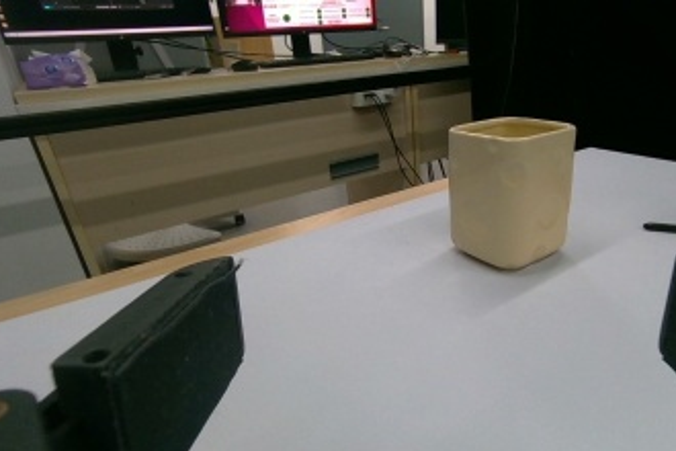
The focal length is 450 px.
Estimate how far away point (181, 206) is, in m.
1.38
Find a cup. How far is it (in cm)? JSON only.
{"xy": [511, 152], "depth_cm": 32.0}
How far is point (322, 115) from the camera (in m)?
1.52
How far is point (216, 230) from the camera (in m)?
2.07
